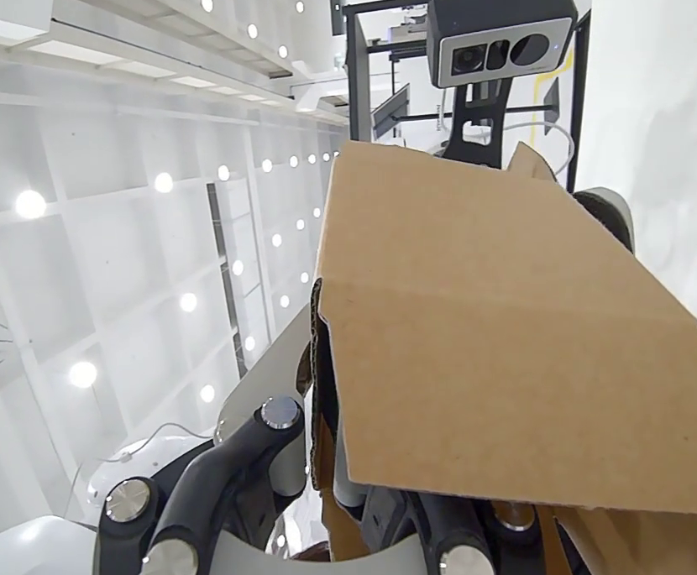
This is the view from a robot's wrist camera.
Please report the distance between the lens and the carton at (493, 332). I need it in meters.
about 0.083 meters
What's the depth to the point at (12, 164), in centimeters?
about 313.8 centimeters
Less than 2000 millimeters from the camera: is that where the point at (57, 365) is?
nope
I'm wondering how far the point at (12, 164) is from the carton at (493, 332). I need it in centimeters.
about 425.6 centimeters
